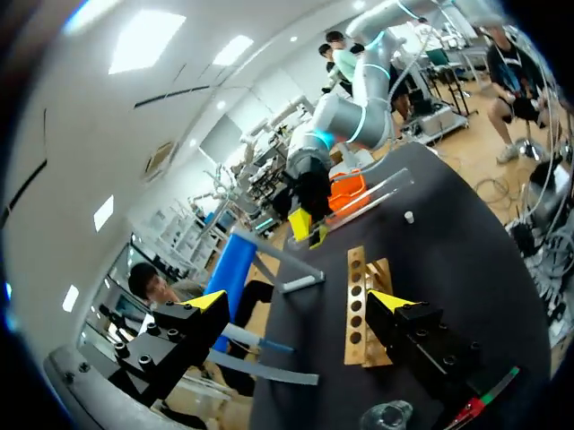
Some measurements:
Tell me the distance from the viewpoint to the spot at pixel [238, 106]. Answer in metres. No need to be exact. About 4.6 m.
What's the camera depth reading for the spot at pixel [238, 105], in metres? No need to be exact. About 4.6 m.
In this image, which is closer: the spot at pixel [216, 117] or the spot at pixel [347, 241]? The spot at pixel [347, 241].
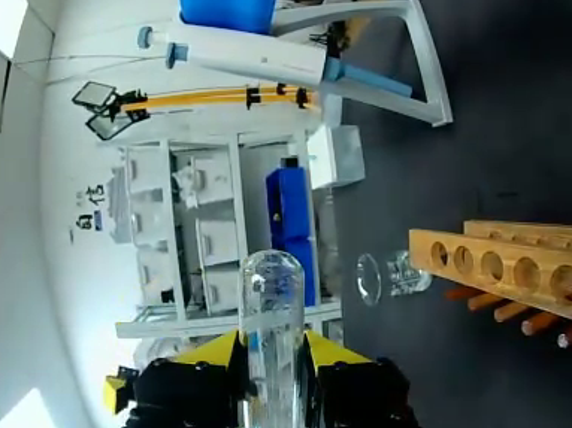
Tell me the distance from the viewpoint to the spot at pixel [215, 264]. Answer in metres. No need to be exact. About 1.9 m.
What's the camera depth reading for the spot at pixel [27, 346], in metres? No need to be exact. About 1.6 m.
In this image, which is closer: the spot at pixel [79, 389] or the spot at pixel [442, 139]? The spot at pixel [442, 139].
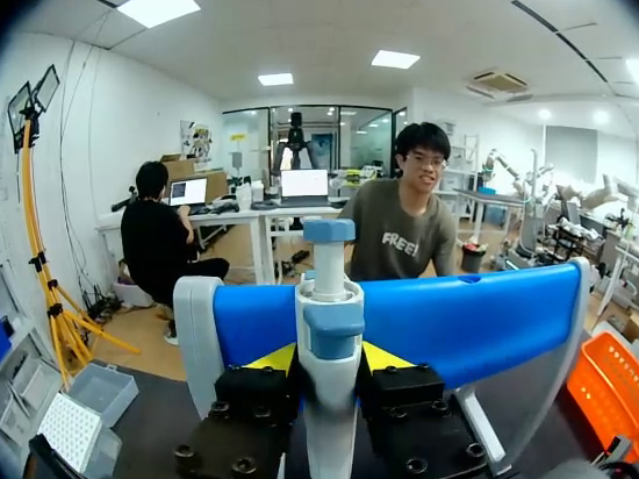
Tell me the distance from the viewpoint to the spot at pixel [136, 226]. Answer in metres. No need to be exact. About 1.1 m.
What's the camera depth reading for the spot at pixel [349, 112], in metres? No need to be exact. About 5.2 m.
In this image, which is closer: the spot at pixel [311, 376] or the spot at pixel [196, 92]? The spot at pixel [311, 376].
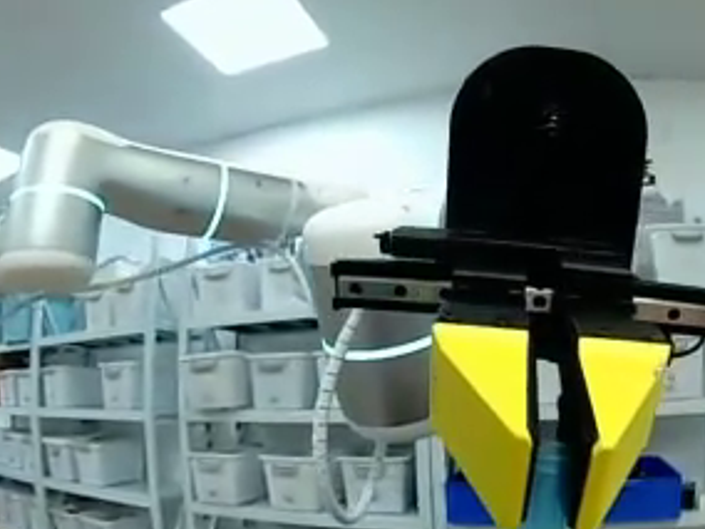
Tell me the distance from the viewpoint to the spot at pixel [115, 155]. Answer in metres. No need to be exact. About 0.6 m.
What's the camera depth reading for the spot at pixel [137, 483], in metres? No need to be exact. About 2.6 m.
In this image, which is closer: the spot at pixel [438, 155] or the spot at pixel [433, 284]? The spot at pixel [433, 284].
